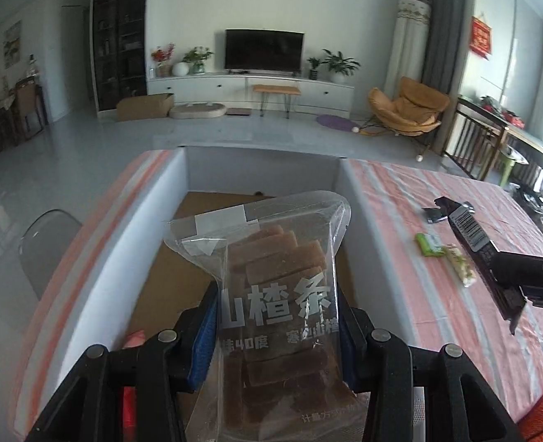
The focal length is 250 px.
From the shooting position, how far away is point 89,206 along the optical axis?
1.346 m

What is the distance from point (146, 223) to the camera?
0.317 metres

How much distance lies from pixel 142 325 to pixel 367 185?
53.5cm

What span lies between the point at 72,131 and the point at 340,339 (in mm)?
3645

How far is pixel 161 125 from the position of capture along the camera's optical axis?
230.0cm

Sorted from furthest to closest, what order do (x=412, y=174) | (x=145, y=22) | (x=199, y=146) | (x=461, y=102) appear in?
1. (x=145, y=22)
2. (x=461, y=102)
3. (x=412, y=174)
4. (x=199, y=146)

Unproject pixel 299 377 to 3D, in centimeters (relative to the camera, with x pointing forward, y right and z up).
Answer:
(8.6, 1.1, -6.2)

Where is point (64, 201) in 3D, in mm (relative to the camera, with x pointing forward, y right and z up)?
(1362, -1470, 138)

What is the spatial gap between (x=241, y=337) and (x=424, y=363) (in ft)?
0.234

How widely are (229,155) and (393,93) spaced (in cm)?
277.0

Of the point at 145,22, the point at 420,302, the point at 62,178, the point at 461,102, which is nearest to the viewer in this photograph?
the point at 420,302

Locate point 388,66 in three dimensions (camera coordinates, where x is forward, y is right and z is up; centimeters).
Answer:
(238.2, 138.9, 184.3)

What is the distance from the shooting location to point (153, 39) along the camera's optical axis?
2190 millimetres

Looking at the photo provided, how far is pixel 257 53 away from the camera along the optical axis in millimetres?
2388

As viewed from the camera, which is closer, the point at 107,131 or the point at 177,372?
the point at 177,372

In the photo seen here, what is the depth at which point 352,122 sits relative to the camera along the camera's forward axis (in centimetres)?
254.5

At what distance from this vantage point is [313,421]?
3.08 inches

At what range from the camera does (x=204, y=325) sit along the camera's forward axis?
3.31 inches

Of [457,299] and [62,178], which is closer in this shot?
[457,299]

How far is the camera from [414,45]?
1.922 m

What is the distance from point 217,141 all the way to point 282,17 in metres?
1.692

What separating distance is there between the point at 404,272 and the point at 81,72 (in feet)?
15.077

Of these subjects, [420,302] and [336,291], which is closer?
[336,291]
